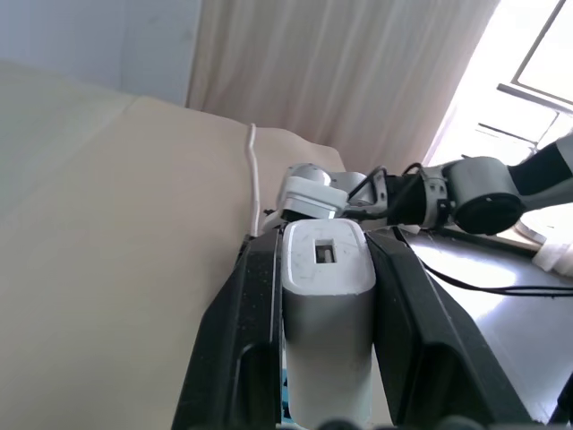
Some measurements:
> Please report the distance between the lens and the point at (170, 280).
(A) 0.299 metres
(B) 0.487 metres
(A)
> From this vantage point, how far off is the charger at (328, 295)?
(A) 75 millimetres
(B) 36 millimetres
(A)
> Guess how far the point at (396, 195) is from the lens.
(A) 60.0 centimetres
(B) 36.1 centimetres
(B)
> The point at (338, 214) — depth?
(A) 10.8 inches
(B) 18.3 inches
(A)
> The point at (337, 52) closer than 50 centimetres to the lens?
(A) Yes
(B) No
(B)
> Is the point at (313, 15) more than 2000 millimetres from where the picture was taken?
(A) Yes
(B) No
(B)
